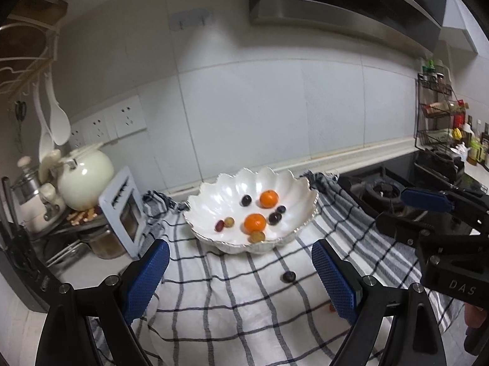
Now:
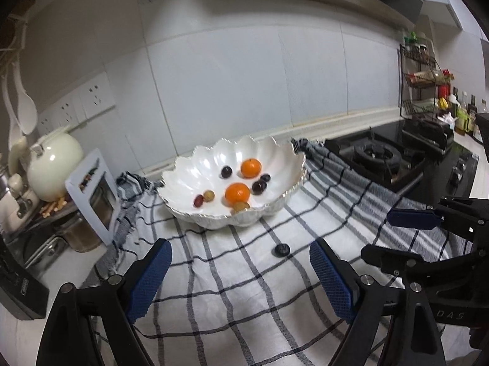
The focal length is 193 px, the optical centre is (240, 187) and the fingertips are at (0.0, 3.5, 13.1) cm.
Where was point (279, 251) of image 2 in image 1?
[286, 277]
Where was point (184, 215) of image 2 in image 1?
[207, 240]
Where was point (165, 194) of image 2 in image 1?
[190, 217]
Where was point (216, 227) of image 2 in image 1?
[234, 252]
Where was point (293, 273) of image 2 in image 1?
[296, 297]
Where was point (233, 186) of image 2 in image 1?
[252, 216]
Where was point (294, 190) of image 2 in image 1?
[306, 225]
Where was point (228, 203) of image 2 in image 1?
[246, 231]
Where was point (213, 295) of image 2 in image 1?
[226, 310]
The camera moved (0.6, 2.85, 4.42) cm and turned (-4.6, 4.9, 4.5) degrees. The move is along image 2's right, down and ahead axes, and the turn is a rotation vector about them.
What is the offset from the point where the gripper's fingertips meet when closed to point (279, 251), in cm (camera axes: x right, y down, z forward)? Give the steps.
Match in image 1: (286, 277)
Lens distortion: too large to triangulate
Estimated depth ≈ 25.5 cm
Right of the camera ≈ 5.4 cm
Down from the camera ≈ 8.8 cm
From the fingertips = (right, down, depth) - fingertips = (5.4, 8.8, 25.5) - (0.0, 3.5, 13.1) = (5.4, 5.3, 12.4) cm
Between the fingers? no
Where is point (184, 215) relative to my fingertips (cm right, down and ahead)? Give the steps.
Match in image 1: (207, 240)
Lens distortion: too large to triangulate
Estimated depth ≈ 27.4 cm
Right of the camera ≈ -8.2 cm
Down from the camera ≈ 4.1 cm
From the fingertips = (right, down, depth) - fingertips = (-8.2, 4.1, 27.4) - (0.0, 3.5, 13.1) = (-8.2, 0.6, 14.3) cm
Between the fingers? no
